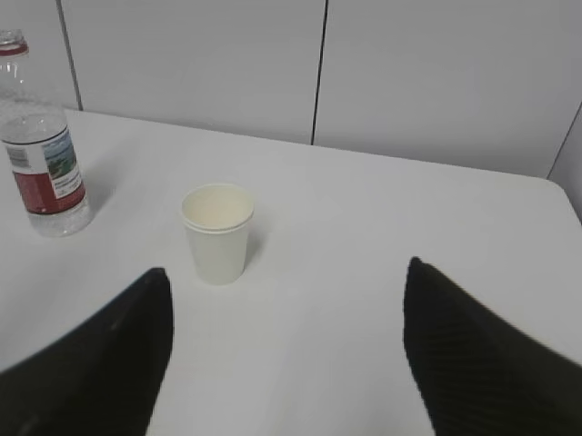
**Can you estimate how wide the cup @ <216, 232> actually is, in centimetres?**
6.4 cm

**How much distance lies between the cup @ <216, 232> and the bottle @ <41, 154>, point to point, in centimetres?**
20.2 cm

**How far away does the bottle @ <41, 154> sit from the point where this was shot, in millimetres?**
457 mm

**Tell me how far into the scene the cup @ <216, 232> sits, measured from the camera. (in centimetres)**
42.0 cm

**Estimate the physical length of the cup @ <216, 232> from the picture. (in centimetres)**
10.8 cm

